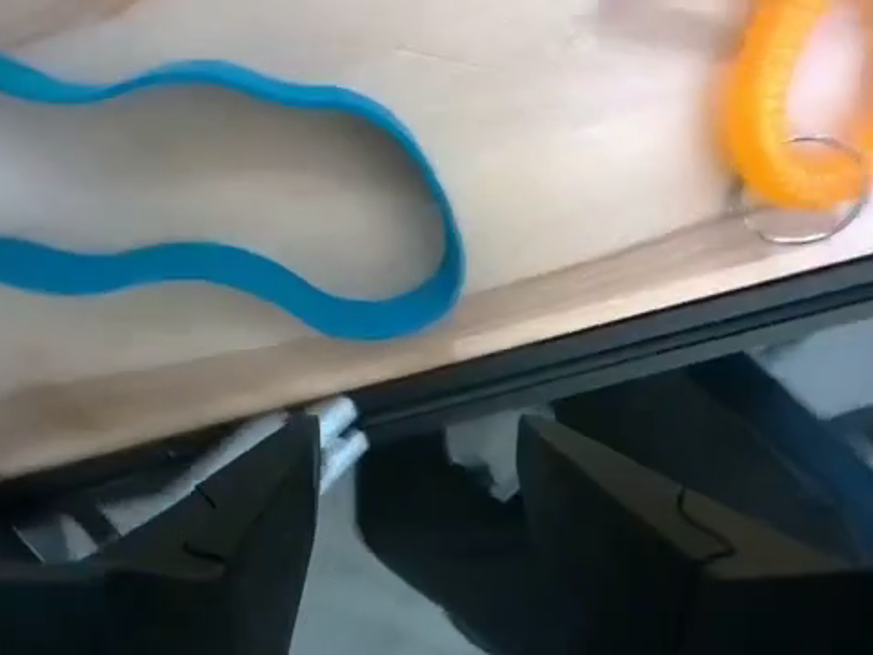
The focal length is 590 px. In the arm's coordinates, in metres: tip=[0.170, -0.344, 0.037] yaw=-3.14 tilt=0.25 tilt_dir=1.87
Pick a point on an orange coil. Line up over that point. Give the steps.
Orange coil: pixel (799, 179)
Spot straight below the gripper: (403, 333)
Offset right in the image: about 0.087 m
Offset up in the image: about 0.034 m
Image right, in the arm's axes = (cos(yaw), sin(yaw)) = (cos(-3.14), sin(-3.14)) = (-1.000, -0.002)
Image up, in the arm's axes = (-sin(yaw), cos(yaw)) = (0.002, -1.000)
Move = offset right * image right + offset up * image up = 0.087 * (-1.000, -0.002) + 0.034 * (0.002, -1.000) = (-0.087, -0.034) m
New position = tip + move = (0.170, -0.344) + (-0.087, -0.034) = (0.083, -0.378) m
Distance to move = sqrt((-0.087)^2 + (-0.034)^2) = 0.093 m
Lined up to begin with (within 0.02 m)? 0.093 >= 0.02, so no
